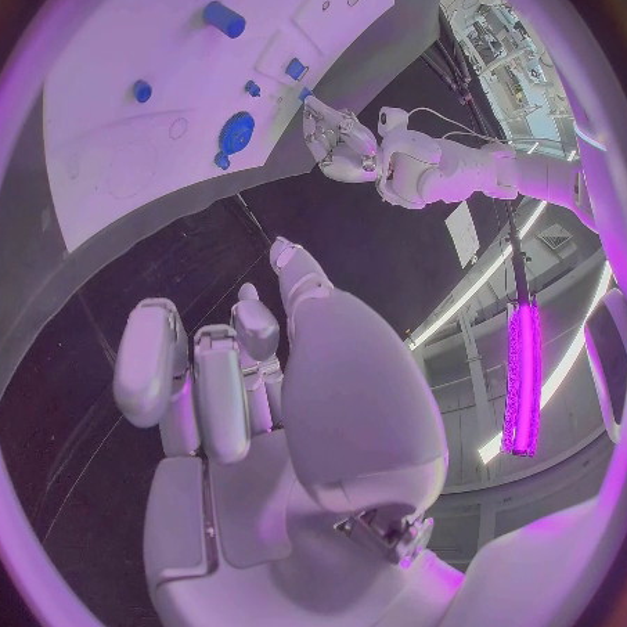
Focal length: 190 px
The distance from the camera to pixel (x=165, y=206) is 22.2 centimeters.
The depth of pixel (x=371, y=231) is 107.1 centimeters.
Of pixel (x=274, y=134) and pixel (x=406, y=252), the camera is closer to pixel (x=274, y=134).
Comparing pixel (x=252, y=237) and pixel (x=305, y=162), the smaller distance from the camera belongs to pixel (x=305, y=162).
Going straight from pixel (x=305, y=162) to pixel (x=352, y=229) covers 51.3 centimeters.
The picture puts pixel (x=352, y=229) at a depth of 107.3 centimeters.
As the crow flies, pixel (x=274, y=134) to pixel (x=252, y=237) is 76.3 centimeters.
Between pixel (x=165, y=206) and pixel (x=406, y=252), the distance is 121.1 centimeters.
